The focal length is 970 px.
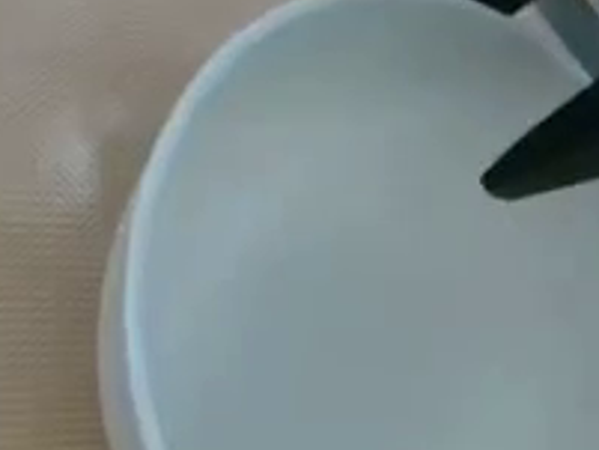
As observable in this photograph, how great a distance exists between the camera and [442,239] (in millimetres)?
248

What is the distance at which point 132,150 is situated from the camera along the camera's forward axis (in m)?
0.251

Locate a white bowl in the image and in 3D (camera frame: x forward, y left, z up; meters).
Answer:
[421, 341], at (0.245, -0.031, -0.030)

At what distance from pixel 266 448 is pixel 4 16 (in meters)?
0.125

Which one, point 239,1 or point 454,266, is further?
point 239,1

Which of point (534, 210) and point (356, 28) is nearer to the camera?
point (356, 28)

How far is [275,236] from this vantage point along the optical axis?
229mm

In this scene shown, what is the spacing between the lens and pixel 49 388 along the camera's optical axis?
0.218 metres

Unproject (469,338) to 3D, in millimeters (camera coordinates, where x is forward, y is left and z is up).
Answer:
(247, -43, -29)

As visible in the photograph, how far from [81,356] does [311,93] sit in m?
0.080

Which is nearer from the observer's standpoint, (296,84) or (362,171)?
(296,84)

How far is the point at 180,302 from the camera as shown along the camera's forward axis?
219 mm

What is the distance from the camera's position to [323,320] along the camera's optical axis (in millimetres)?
236

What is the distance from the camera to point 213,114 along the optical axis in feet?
0.657

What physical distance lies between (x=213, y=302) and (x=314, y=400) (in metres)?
0.036

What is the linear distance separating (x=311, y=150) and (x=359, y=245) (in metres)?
0.029

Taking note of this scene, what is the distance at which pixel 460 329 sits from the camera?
9.72 inches

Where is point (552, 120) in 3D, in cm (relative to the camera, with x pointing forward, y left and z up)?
(20.0, -5.0, 2.0)
